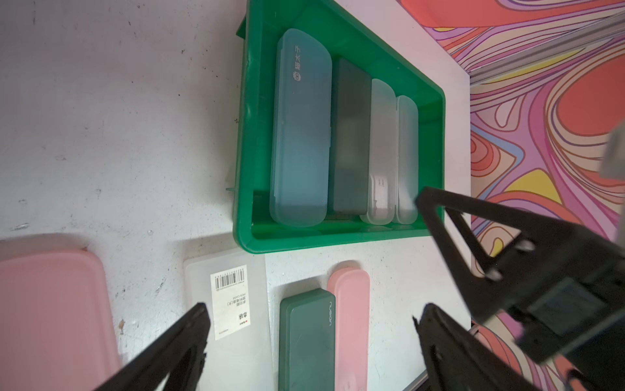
(1) From the camera's point of view, is pixel <525, 80> or pixel <128, 215> farther away?
Solution: pixel <525, 80>
(2) What distance is pixel <507, 84> from the camera at? [centimetres]
Solution: 63.8
(3) Pick the nearer of pixel <219, 167> and pixel <89, 228>.
Solution: pixel <89, 228>
(4) I'd like the distance from the camera to pixel <215, 300>. [centimetres]
Solution: 19.1
(5) Please give distance of pixel <525, 80> from pixel <507, 84>. [centimetres]
Solution: 3.9
(6) What's the camera's distance to pixel <133, 59>? [centimetres]
Solution: 18.0
(7) Kindly provide the distance between pixel <89, 228> and pixel <133, 59>. [centimetres]
Solution: 13.0
